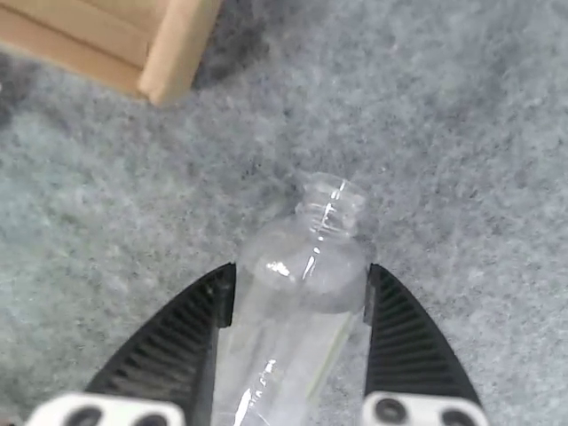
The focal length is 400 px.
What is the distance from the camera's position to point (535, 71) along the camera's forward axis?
14.3cm

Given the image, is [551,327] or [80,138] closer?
[80,138]

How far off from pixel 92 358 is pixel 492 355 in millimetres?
171

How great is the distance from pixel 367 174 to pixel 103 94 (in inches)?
3.65

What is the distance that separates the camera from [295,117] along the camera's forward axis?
0.14 meters

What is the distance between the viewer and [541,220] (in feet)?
0.54

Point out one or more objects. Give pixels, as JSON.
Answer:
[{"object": "clear bottle", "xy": [286, 328]}]

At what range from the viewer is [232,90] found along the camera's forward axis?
13.1cm

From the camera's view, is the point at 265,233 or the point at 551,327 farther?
the point at 551,327

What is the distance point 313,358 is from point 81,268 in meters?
0.10

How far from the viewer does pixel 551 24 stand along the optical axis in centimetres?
13.9

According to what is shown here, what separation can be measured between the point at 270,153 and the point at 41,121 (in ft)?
0.24

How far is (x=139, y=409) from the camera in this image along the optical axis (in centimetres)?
7.2

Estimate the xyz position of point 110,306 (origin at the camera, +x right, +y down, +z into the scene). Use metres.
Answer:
(-0.068, 0.035, 0.151)

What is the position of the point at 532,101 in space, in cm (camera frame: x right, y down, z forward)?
(8.7, -4.1, 14.6)

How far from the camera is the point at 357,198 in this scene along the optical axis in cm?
14.9

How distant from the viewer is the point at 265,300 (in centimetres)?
15.1
